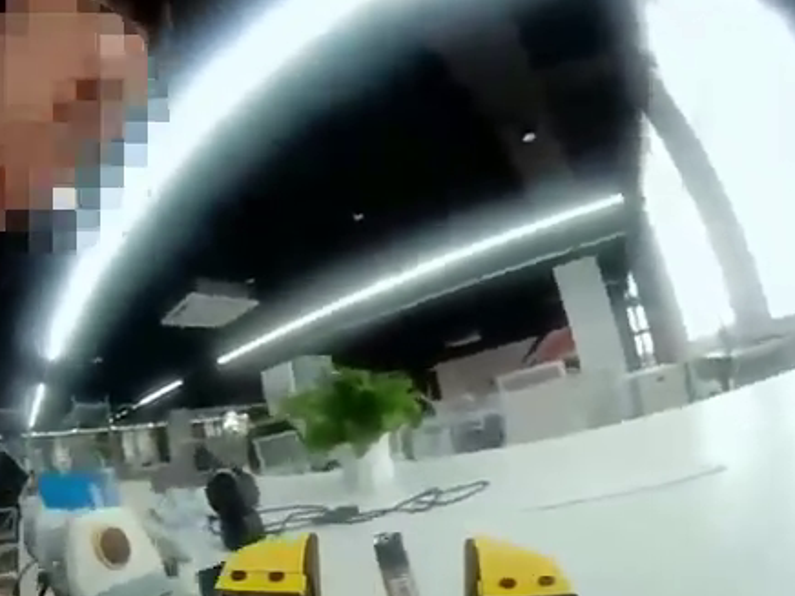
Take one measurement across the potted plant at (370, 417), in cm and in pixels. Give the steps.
Actual span ≈ 28.5 cm
Edge pixels: (321, 453), (413, 386)
Span in pixels = √((413 - 321)² + (453 - 386)²) = 114 px
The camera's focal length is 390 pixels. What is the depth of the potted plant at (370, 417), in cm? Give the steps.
Distance = focal length · actual span / span in pixels = 390 · 28.5 / 114 = 97.5 cm
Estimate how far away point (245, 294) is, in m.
3.779
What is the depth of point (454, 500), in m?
0.637
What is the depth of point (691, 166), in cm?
180.2
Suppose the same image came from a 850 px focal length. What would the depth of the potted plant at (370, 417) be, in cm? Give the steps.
Distance = focal length · actual span / span in pixels = 850 · 28.5 / 114 = 212.5 cm
